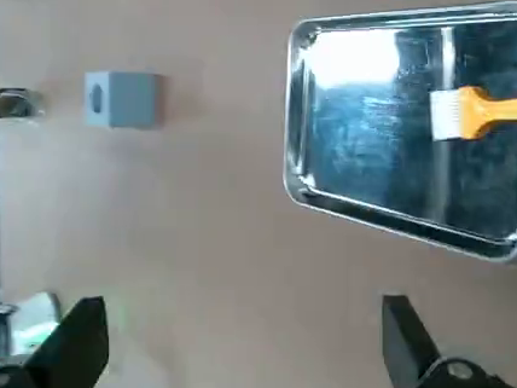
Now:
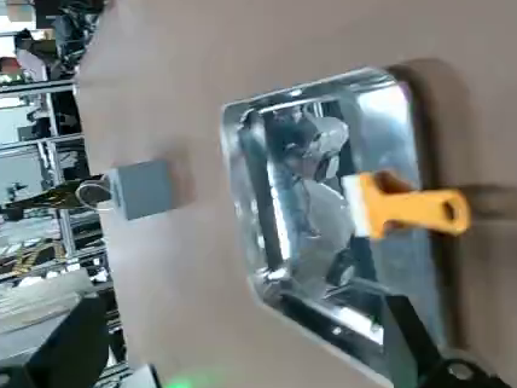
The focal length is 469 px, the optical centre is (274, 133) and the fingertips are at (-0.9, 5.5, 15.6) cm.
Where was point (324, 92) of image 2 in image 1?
[434, 19]
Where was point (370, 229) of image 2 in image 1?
[461, 131]
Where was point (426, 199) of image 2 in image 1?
out of view
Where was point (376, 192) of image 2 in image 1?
[478, 101]
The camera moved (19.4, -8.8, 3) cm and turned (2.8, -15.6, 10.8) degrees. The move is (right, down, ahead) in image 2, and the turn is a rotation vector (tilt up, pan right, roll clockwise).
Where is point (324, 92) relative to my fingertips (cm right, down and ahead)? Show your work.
Match in image 1: (434, 19)
Lens distortion: small
With the camera's turn undone = (434, 19) rotated by (-2.8, 15.6, -10.8) degrees = (564, -15)
Parallax in x = 564 − 324 = 240 px
Pixels from centre = 564 − 274 = 290 px
Depth = (focal length × move right − pixels from centre × move ahead) ÷ parallax = (469 × 19.4 − 290 × 3) ÷ 240 = (9098.6 − 870) ÷ 240 = 8228.6 ÷ 240 = 34.3 cm
Right of the camera = (x − centre x) × depth ÷ focal length = (324 − 274) × 34.3 ÷ 469 = 3.7 cm
Down from the camera = (y − centre y) × depth ÷ focal length = (92 − 133) × 34.3 ÷ 469 = -3.0 cm
Offset = (right, down, depth) − fingertips = (3.7, -3.0, 34.3) − (-0.9, 5.5, 15.6) = (4.6, -8.5, 18.7) cm
Is that point where the fingertips would close? no
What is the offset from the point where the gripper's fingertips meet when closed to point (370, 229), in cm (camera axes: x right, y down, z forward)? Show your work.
Match in image 1: (461, 131)
Lens distortion: small
With the camera's turn undone = (461, 131) rotated by (-2.8, 15.6, -10.8) degrees = (628, 101)
Parallax in x = 628 − 370 = 258 px
Pixels from centre = 628 − 274 = 354 px
Depth = (focal length × move right − pixels from centre × move ahead) ÷ parallax = (469 × 19.4 − 354 × 3) ÷ 258 = (9098.6 − 1062) ÷ 258 = 8036.6 ÷ 258 = 31.1 cm
Right of the camera = (x − centre x) × depth ÷ focal length = (370 − 274) × 31.1 ÷ 469 = 6.4 cm
Down from the camera = (y − centre y) × depth ÷ focal length = (229 − 133) × 31.1 ÷ 469 = 6.4 cm
Offset = (right, down, depth) − fingertips = (6.4, 6.4, 31.1) − (-0.9, 5.5, 15.6) = (7.3, 0.9, 15.5) cm
Is that point where the fingertips would close? no
